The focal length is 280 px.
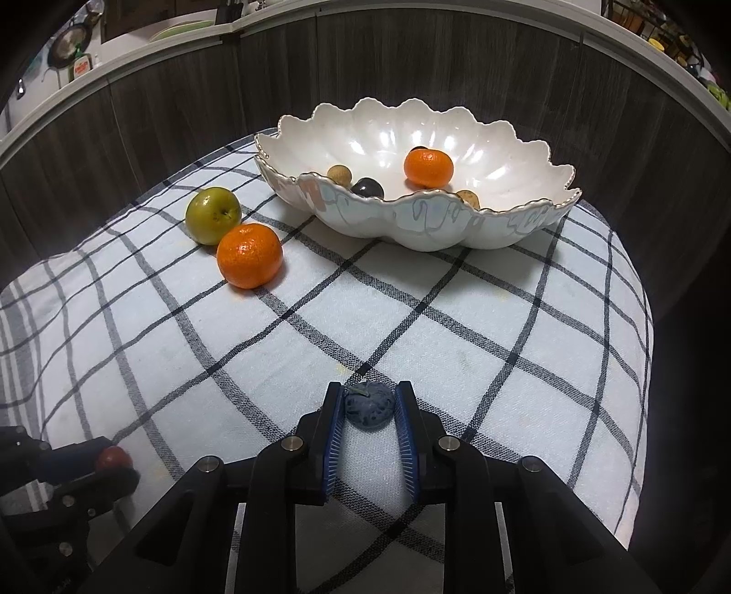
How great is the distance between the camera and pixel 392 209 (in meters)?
0.14

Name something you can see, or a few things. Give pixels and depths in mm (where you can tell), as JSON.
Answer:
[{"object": "white scalloped bowl", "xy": [425, 220], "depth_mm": 135}, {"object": "dark plum", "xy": [367, 188], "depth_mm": 205}, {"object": "dark wooden wall", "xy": [411, 60]}, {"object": "green apple", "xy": [214, 216], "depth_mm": 180}, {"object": "orange", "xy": [249, 255], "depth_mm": 156}, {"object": "checked cloth", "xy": [457, 329], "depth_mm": 156}]

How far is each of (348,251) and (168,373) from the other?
0.15 metres

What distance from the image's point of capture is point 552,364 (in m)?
0.14

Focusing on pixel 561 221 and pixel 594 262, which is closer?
pixel 594 262

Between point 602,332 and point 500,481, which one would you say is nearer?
point 500,481

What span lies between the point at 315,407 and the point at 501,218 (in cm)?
13.6

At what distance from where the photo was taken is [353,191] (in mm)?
209

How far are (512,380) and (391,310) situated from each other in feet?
0.26

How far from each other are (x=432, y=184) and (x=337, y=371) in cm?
18.7

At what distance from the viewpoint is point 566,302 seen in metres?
0.17

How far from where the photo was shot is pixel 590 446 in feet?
0.33

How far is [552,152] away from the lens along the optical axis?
1.265 feet

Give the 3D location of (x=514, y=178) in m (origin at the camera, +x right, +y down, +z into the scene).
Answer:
(0.150, -0.141, 0.240)

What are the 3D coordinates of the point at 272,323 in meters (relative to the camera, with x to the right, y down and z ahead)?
(-0.056, 0.005, 0.159)

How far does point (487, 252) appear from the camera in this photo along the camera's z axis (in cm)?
20.1

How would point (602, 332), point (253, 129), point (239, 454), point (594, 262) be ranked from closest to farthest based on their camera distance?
1. point (239, 454)
2. point (602, 332)
3. point (594, 262)
4. point (253, 129)

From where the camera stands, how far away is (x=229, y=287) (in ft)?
0.58
